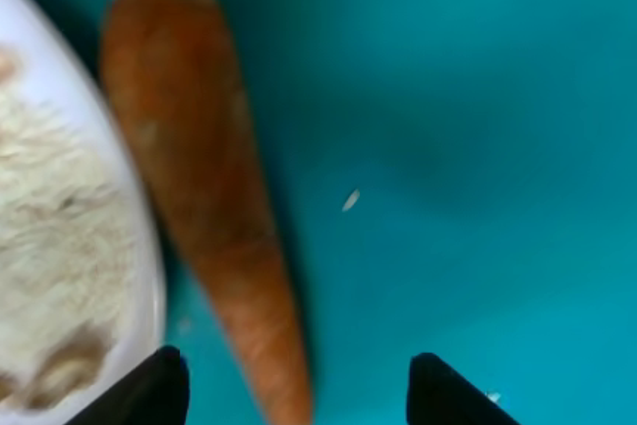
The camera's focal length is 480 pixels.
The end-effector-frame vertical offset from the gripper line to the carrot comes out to 54 mm up.
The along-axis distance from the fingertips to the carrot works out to 20 mm.
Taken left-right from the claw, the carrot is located 23 mm left.
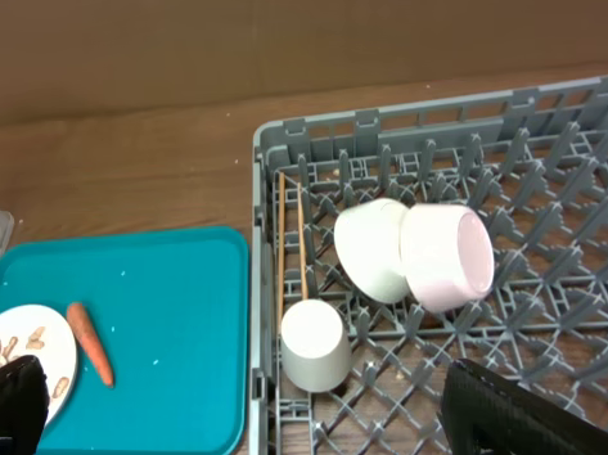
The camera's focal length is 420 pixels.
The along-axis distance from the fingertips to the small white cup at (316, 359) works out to 218 mm.
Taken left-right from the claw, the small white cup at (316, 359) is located 64 mm right.
